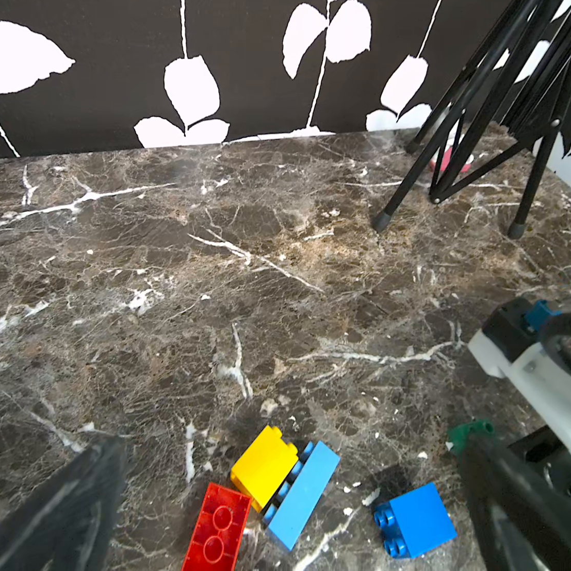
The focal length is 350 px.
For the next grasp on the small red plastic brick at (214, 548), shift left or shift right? left
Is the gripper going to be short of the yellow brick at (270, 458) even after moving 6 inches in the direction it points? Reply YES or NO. NO
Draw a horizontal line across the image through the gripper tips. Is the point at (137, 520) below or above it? below
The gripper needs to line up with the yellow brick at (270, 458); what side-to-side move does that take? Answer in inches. left 0.5
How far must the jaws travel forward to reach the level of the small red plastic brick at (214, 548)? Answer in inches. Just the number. 2.3
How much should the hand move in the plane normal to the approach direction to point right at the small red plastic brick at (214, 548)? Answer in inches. left 1.8 / down 6.9
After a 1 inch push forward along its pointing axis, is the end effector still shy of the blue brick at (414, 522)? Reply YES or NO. YES
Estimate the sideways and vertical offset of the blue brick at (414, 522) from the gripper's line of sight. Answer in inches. right 3.5 / down 7.0
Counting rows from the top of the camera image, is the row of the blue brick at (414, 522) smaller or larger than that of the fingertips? larger
